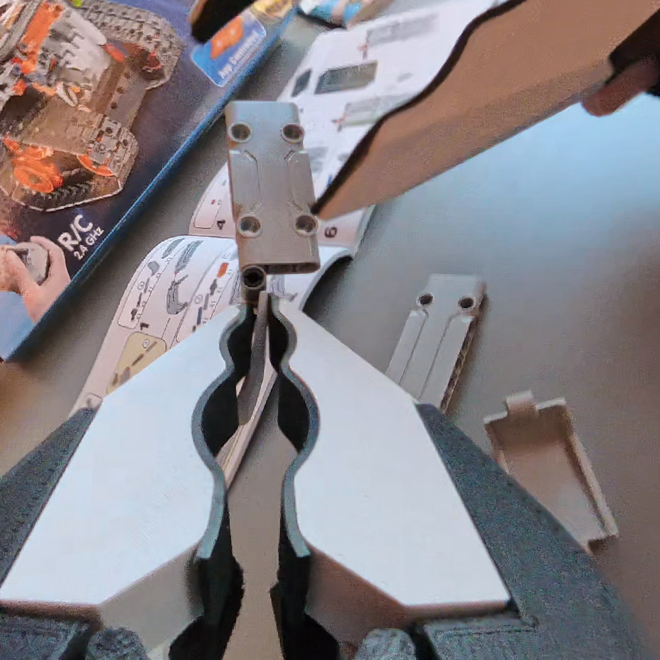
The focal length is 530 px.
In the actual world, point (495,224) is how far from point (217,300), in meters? Looks like 0.128 m.
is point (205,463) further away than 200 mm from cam No
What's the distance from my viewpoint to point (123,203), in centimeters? 31.9 cm.
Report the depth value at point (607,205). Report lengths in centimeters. Around 21.5 cm.
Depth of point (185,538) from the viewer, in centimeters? It's roughly 6.9 cm from the lens.
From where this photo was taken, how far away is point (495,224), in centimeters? Around 23.2 cm.
